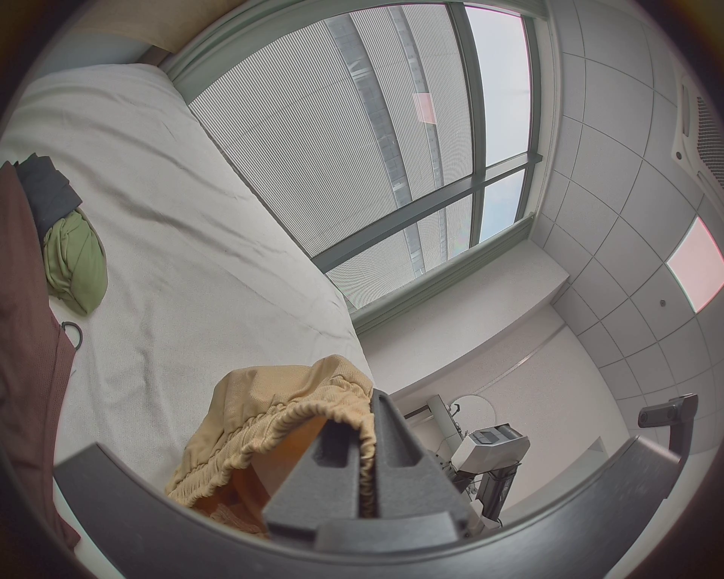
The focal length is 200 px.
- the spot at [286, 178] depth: 1.04 m
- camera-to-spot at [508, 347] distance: 2.29 m
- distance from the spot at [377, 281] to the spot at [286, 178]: 1.22 m
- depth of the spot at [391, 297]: 2.02 m
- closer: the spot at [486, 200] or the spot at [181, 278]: the spot at [181, 278]
